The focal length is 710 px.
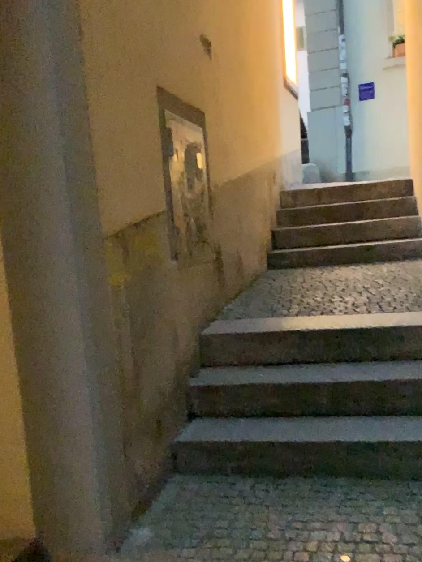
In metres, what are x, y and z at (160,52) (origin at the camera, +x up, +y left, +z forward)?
(1.00, 0.22, 3.18)

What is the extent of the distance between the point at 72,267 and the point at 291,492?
4.21 ft

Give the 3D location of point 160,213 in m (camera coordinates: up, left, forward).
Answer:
(0.29, 0.22, 3.08)

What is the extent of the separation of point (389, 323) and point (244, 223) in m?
1.67

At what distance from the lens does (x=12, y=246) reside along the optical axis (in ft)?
7.70

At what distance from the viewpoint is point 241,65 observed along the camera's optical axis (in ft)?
16.3

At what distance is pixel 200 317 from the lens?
3.76 meters

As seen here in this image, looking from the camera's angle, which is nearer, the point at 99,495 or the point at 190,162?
the point at 99,495

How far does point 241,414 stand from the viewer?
3.35 m

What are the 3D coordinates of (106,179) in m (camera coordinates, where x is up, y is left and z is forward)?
(0.35, 0.36, 2.49)

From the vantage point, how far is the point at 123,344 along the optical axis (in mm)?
2561

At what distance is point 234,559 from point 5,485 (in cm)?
82

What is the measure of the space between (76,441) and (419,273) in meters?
3.06

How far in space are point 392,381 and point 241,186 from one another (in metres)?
2.01

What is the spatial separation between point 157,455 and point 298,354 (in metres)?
1.01

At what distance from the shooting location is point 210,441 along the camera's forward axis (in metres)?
3.16

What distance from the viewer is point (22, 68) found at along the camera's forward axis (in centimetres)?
228

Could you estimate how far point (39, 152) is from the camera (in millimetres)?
2293

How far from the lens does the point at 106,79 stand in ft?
8.28
